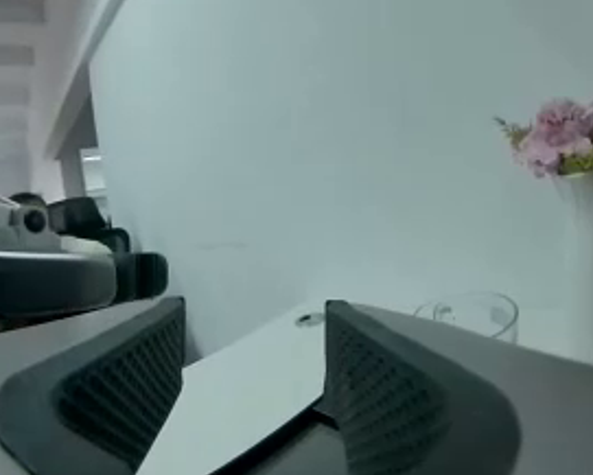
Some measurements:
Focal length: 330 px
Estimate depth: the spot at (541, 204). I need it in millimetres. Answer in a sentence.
Relative to the camera, the spot at (541, 204) sits at a depth of 467 millimetres.
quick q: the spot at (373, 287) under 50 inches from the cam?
yes
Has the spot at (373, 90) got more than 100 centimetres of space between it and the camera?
no
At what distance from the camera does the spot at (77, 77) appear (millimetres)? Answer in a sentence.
Measured from the camera, the spot at (77, 77) is 1920 millimetres away.
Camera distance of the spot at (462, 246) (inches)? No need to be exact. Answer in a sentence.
The camera sees the spot at (462, 246) at a depth of 23 inches.
